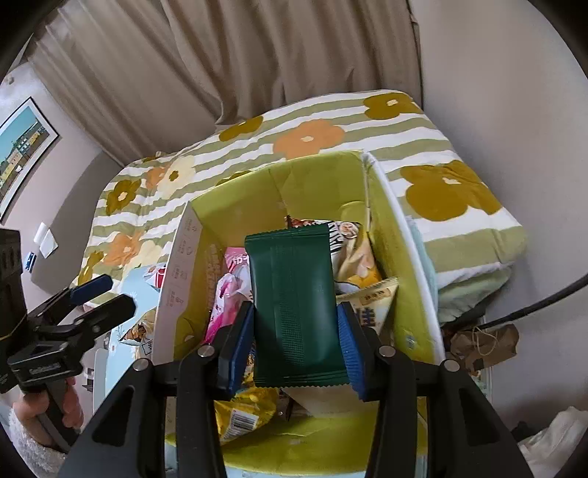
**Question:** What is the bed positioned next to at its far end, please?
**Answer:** The draped curtain.

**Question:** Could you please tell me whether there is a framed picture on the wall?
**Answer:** Yes, there is.

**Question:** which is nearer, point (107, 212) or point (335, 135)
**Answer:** point (335, 135)

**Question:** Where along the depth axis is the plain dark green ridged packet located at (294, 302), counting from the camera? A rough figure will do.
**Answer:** approx. 5 inches

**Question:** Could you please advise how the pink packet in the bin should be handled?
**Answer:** Grip it gently so that the soft wrapping doesn't tear or crush.

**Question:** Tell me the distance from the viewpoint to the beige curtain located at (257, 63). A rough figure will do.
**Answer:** approx. 35 inches

